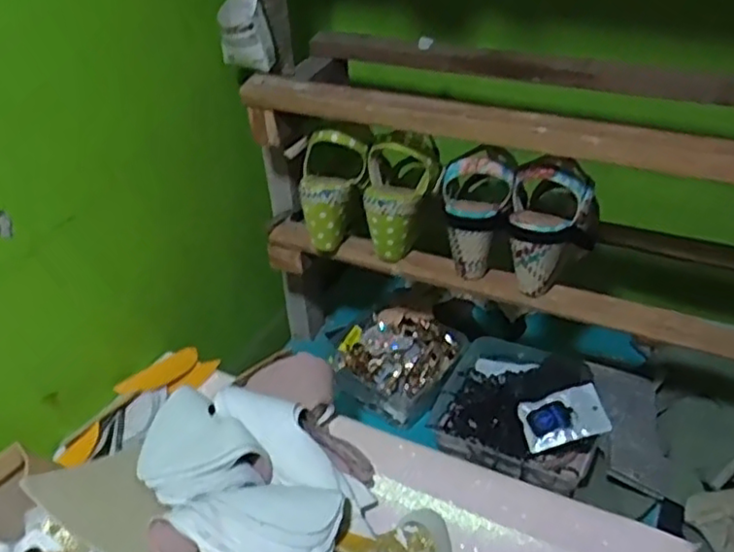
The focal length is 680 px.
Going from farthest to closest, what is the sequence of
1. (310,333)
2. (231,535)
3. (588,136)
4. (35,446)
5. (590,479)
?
(310,333) > (590,479) > (35,446) > (588,136) > (231,535)

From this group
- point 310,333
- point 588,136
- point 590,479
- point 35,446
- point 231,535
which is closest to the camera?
point 231,535

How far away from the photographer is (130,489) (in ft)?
2.108

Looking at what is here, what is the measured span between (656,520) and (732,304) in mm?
335

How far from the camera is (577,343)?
104.1cm

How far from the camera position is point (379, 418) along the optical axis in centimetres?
92.2

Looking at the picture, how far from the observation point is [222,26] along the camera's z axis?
0.732 meters

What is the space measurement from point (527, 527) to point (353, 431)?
0.660 ft

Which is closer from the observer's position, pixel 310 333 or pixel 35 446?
pixel 35 446

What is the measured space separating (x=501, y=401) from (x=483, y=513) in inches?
9.34

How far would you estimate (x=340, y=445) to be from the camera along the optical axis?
0.704 m

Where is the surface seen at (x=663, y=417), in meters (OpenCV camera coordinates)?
(0.371, 0.176, 0.850)

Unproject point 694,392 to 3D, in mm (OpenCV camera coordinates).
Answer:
(412, 146, 855)

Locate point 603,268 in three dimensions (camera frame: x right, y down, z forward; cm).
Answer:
(32.1, -1.0, 92.3)

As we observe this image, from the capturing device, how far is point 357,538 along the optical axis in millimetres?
626

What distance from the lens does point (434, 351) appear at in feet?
3.057

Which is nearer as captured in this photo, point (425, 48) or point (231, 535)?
point (231, 535)

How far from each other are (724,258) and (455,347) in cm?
35.3

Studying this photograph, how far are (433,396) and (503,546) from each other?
0.290 metres

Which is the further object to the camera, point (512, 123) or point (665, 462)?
point (665, 462)

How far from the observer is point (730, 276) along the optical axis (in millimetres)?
831

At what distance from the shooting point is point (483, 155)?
71.9cm

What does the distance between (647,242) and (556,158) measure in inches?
9.12
